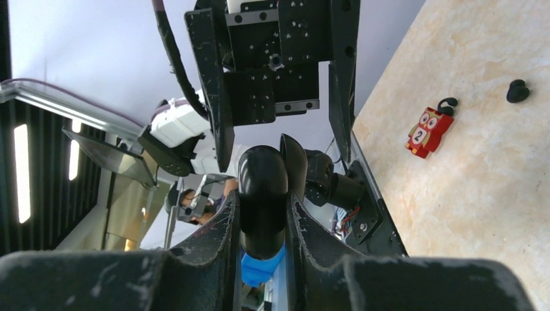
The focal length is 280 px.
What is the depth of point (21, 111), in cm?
245.1
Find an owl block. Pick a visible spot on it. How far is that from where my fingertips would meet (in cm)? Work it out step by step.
Where the fingertips would meet: at (267, 196), depth ≈ 14.9 cm
Owl block: at (427, 133), depth ≈ 40.7 cm
Ahead = object depth − fingertip depth = 40.7 − 14.9 = 25.8 cm
Right of the fingertips ≈ 22.5 cm
Down from the fingertips ≈ -5.6 cm
Straight-line distance = √(ahead² + right² + down²) = √(25.8² + 22.5² + (-5.6)²) = 34.7 cm
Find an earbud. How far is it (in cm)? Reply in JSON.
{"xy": [518, 91], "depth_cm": 29.7}
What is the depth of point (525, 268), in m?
0.242
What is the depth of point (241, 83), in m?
0.241
